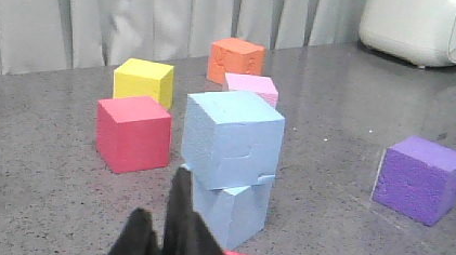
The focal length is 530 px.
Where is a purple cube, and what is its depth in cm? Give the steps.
Pixel: (421, 176)
Endpoints: (406, 214), (434, 143)
Size in pixels = √((434 - 406)² + (214 - 143)²) = 76 px
Physical size ≈ 7.8 cm
Distance from the camera = focal length · physical size / size in pixels = 530 · 7.8 / 76 = 54.4 cm
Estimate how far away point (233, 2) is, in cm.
95.2
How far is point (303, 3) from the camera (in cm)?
102.4
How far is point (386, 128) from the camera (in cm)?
72.1
